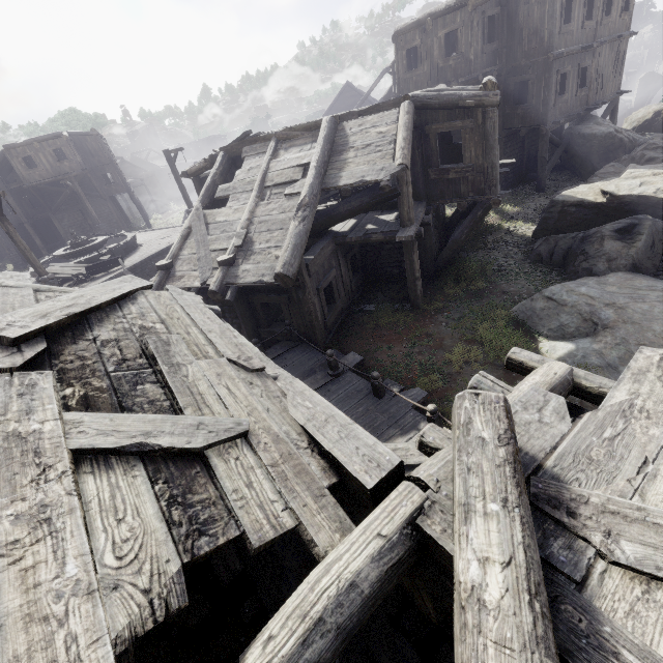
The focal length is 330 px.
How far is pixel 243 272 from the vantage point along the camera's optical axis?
354 inches

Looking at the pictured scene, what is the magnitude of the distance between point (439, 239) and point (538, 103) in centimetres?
917

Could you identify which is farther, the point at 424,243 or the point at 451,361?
the point at 424,243

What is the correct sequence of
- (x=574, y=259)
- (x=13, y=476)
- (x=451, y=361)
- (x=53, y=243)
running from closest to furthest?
(x=13, y=476), (x=451, y=361), (x=574, y=259), (x=53, y=243)

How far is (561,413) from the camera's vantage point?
2.98m

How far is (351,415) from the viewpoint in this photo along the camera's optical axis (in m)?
7.31

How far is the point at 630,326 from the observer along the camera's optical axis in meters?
7.24

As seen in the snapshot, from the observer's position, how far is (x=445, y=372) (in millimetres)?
8305

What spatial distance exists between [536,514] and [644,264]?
36.2 feet

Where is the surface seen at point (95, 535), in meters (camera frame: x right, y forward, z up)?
(-1.36, 1.92, -1.18)

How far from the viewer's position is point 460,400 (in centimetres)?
261

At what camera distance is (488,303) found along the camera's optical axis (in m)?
10.3

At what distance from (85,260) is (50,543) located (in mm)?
21599

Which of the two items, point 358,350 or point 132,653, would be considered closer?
point 132,653

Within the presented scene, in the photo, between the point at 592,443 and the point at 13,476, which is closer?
the point at 13,476

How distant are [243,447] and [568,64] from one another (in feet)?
74.2

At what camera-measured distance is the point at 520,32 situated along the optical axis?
15.4 meters

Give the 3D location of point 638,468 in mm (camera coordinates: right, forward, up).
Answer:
(2264, 2443, -1012)

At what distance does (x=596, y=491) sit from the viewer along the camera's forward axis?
2.31 meters

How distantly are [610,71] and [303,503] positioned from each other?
28.0 metres

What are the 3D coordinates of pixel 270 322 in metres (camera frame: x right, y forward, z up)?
(-1.93, 10.54, 0.28)

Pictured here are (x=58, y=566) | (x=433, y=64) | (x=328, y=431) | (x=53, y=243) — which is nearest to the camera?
(x=58, y=566)

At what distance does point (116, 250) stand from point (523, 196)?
76.2ft
